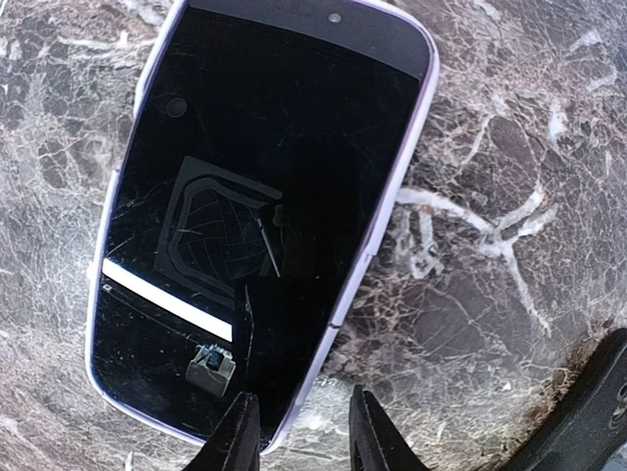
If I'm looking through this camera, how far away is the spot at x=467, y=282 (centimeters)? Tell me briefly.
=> 9.9 cm, roughly.
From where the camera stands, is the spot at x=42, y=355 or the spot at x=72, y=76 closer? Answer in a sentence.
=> I'd say the spot at x=72, y=76.
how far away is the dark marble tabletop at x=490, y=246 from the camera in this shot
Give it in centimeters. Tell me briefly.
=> Maybe 9.7 cm.
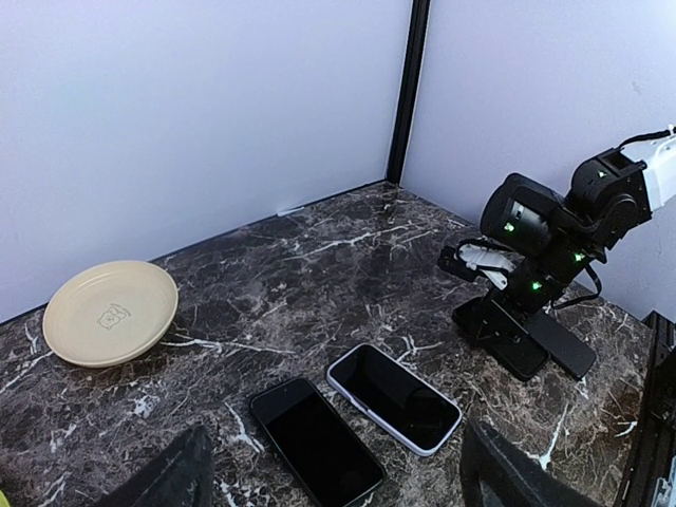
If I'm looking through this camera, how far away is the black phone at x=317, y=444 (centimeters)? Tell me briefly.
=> 32.3 cm, roughly.
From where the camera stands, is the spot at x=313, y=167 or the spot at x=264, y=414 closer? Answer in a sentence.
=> I'd say the spot at x=264, y=414.
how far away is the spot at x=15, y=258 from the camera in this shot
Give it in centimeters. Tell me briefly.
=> Maybe 39.1 cm.
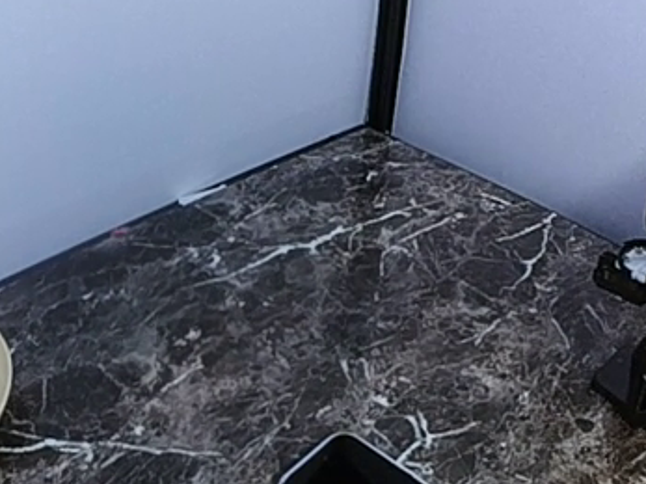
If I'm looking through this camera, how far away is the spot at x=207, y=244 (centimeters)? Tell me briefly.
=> 63.3 cm, roughly.
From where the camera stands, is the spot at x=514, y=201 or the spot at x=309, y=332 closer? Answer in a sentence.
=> I'd say the spot at x=309, y=332.
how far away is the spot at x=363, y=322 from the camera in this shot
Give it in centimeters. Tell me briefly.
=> Maybe 55.5 cm.
